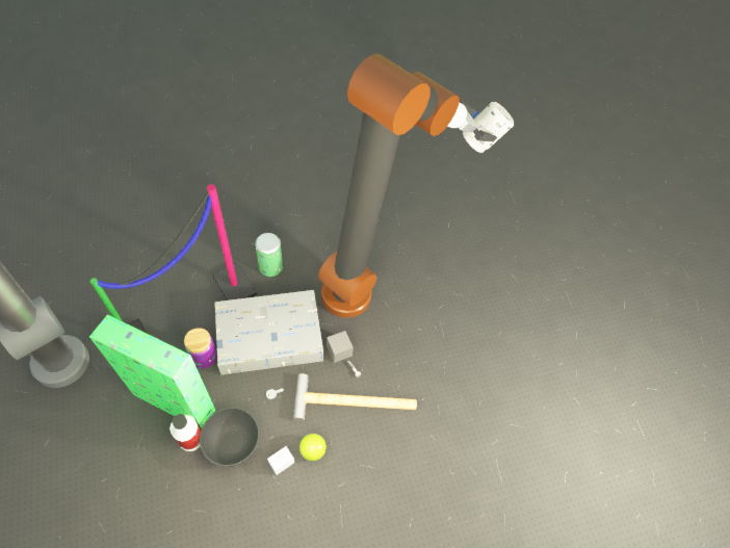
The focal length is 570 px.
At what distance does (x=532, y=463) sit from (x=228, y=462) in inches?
27.69

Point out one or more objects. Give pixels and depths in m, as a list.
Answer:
- bottle [185,432]: 1.207 m
- block [339,346]: 1.405 m
- jar [490,125]: 1.508 m

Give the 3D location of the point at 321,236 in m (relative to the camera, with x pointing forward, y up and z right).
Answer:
(1.647, 0.109, -0.127)

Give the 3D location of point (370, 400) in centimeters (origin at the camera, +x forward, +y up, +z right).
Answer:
(136.1, -30.5, 1.3)

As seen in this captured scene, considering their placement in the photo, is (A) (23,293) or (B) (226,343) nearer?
(A) (23,293)

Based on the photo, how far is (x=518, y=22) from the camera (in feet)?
7.510

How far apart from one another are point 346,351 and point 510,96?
1.185m

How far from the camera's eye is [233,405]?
135.7 cm

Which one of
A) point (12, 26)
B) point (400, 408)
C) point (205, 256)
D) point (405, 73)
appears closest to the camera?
point (405, 73)

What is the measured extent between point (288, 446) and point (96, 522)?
43.4 centimetres

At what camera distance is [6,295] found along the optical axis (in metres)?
1.104

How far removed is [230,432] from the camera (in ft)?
4.324

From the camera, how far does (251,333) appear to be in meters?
1.397

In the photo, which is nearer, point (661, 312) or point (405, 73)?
point (405, 73)

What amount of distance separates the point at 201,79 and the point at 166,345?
1.235 meters

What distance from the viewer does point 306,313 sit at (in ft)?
4.717

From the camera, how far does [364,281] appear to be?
4.610 ft

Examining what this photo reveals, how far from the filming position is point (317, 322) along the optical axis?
1.426 meters
